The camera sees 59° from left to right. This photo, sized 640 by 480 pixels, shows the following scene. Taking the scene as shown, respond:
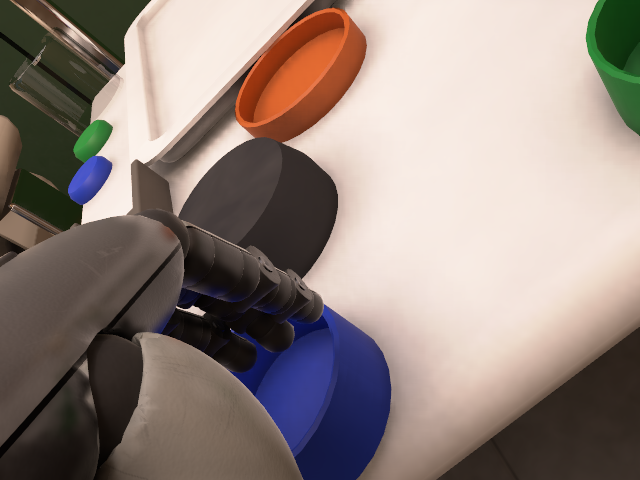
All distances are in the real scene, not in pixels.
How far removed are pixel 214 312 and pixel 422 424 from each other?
90 mm

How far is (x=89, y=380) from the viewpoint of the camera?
0.07 metres

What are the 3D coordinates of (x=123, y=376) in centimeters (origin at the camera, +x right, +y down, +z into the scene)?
(-2.5, 1.8, 7.3)

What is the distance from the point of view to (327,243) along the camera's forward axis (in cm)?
28.9

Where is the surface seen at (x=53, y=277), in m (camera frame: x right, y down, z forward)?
(-0.037, 0.005, 0.078)

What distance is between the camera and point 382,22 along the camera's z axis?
37.6cm

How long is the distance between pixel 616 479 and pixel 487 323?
0.81 meters

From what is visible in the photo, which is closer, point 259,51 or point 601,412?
point 259,51

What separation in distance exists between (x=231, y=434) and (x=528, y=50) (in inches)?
9.78

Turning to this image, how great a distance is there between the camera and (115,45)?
2367mm

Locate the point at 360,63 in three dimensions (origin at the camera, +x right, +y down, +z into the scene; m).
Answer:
(0.026, -0.113, 0.362)

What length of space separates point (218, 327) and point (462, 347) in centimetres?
8.9

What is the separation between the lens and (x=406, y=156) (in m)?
0.28

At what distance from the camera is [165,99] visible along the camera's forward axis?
22.54 inches

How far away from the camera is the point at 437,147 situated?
0.27 m

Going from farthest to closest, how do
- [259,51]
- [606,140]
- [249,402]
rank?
[259,51]
[606,140]
[249,402]

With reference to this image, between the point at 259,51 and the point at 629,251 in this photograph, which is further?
the point at 259,51

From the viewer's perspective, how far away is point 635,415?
87.1cm

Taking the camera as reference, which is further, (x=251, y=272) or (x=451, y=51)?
(x=451, y=51)

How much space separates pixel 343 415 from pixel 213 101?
1.013 ft

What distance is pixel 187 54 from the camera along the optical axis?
0.61m

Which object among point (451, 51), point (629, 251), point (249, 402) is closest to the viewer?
point (249, 402)
